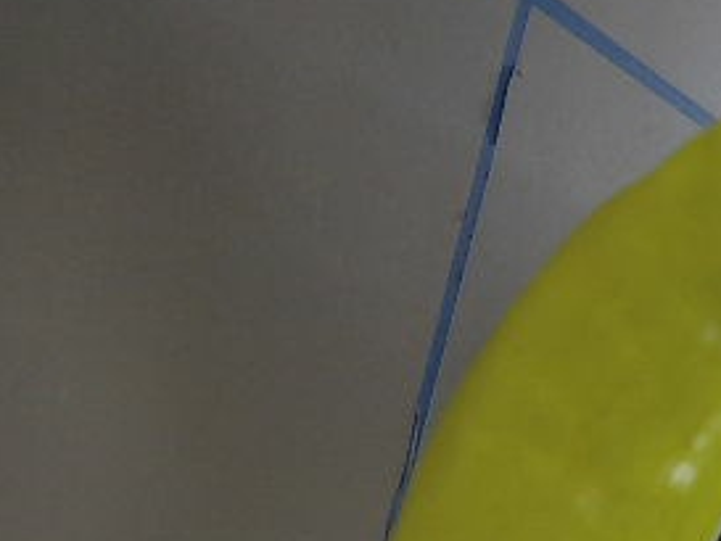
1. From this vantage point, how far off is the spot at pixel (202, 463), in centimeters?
About 47.4 centimeters.
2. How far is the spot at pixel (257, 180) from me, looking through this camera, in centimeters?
About 47.3 centimeters.
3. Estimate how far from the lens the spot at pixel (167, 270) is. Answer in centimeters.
About 44.6 centimeters.
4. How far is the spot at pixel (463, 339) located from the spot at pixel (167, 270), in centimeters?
About 19.3 centimeters.
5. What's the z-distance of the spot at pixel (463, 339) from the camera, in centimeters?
About 59.3 centimeters.
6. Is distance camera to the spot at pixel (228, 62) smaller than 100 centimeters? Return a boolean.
True
